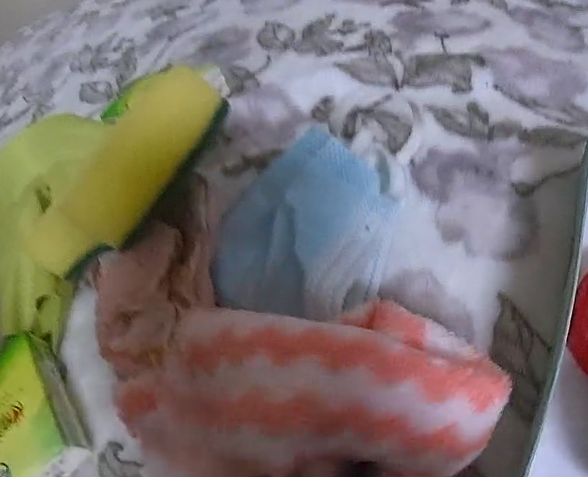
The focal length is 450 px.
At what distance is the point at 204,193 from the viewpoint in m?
0.163

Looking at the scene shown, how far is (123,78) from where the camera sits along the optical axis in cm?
32.2

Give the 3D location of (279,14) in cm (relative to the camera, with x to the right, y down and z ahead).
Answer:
(-1.2, -17.7, 31.6)

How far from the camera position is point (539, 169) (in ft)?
0.595

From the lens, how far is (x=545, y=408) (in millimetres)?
103

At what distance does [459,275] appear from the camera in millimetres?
161

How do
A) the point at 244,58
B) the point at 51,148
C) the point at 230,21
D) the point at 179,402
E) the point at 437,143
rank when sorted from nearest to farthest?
the point at 179,402
the point at 437,143
the point at 51,148
the point at 244,58
the point at 230,21

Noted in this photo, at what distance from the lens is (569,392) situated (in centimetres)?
12.4

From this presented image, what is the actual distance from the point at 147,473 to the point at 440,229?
5.73 inches

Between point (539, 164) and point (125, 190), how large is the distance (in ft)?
0.568

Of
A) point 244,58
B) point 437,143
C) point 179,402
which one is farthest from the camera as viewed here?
point 244,58

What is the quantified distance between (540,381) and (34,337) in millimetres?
212

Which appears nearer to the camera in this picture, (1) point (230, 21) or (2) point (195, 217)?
(2) point (195, 217)

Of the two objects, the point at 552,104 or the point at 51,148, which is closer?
the point at 552,104

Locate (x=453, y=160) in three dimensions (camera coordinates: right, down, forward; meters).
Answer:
(0.071, -0.039, 0.194)

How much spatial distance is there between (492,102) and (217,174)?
14.6cm

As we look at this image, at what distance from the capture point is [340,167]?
16.9 centimetres

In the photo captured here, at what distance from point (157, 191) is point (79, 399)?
0.102m

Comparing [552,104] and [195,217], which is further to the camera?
[552,104]

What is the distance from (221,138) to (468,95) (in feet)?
0.435

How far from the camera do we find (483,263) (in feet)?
0.530

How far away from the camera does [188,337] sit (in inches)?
4.76

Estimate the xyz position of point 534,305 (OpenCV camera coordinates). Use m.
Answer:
(0.089, 0.021, 0.147)
